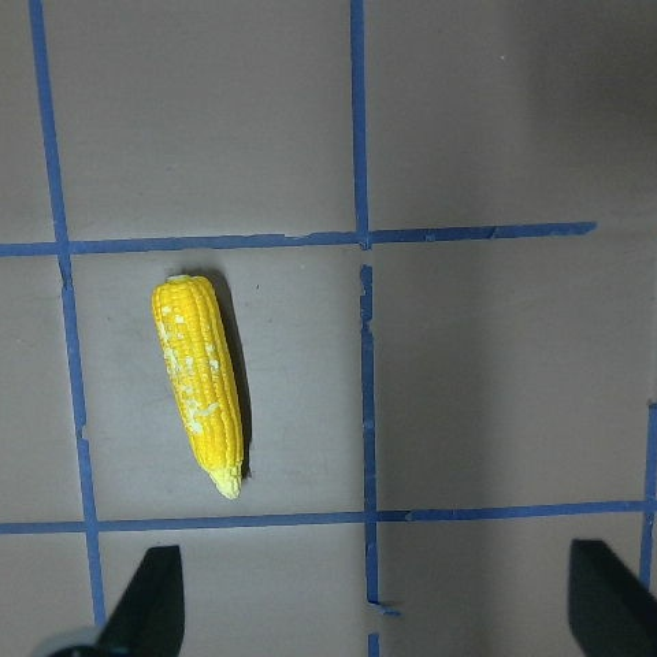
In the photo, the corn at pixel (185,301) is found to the left of the gripper.
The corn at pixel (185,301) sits forty-six centimetres from the camera.
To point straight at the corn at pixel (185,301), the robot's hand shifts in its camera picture up.
